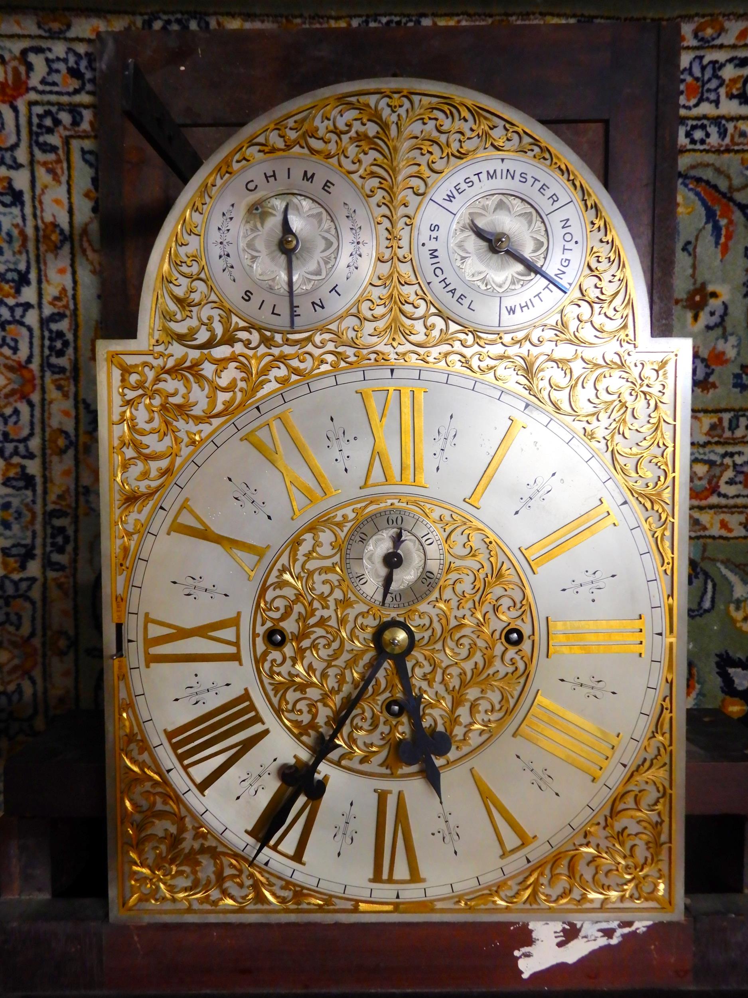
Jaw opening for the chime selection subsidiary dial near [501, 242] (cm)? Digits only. 10.0
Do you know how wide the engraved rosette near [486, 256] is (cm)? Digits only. 5.6
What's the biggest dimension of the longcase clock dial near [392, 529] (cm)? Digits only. 47.8
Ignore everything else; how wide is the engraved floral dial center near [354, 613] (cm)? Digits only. 16.1
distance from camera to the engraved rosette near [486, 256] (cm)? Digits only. 57.2
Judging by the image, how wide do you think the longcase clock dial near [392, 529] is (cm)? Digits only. 33.3
